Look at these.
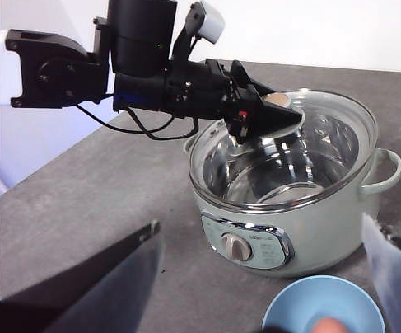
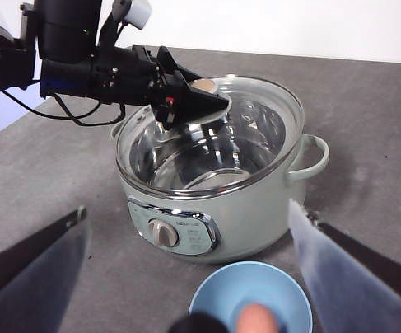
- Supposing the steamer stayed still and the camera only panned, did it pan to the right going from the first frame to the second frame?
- yes
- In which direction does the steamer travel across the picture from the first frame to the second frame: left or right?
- left
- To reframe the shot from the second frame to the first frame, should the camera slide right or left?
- left
